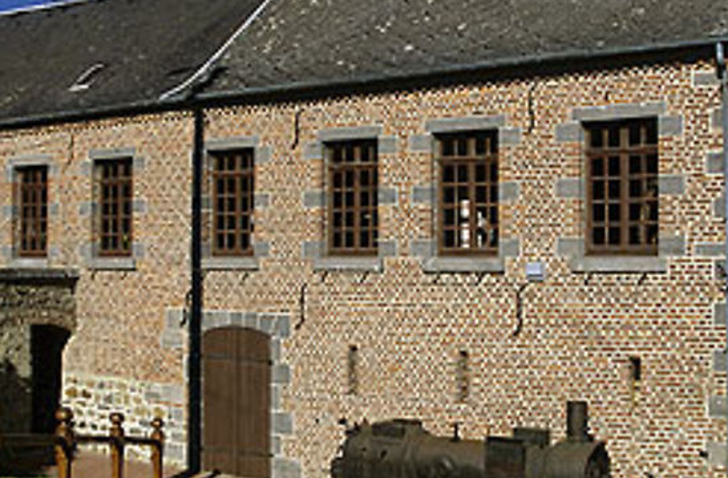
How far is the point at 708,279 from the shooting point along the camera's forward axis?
439 inches

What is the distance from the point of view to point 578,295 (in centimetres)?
1196

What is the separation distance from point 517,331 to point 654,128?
9.60 ft

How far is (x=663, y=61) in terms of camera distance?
37.5 ft

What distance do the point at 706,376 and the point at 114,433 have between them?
21.3 feet

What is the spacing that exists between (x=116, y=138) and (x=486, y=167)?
6.67 meters

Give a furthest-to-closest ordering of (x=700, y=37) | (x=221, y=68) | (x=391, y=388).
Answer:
1. (x=221, y=68)
2. (x=391, y=388)
3. (x=700, y=37)

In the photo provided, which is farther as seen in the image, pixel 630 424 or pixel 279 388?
pixel 279 388

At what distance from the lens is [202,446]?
15.3 metres

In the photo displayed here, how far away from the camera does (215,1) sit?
18.7 m

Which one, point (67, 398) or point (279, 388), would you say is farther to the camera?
point (67, 398)

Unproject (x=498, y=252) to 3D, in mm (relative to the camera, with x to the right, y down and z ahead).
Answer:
(1681, 173, 12621)

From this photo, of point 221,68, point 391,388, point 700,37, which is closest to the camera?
point 700,37

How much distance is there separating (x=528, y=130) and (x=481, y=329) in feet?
8.33

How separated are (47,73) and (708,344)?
13.8 m

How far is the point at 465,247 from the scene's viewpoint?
1312 centimetres

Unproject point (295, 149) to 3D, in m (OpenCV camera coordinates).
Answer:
(-0.97, -1.28, 14.49)

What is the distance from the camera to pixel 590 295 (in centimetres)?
1187

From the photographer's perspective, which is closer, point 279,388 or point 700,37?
point 700,37

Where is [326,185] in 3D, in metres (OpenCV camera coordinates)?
(-0.53, -0.76, 14.27)

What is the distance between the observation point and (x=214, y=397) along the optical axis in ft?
49.7

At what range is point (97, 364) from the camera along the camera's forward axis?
16707 mm

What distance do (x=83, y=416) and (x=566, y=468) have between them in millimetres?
9054
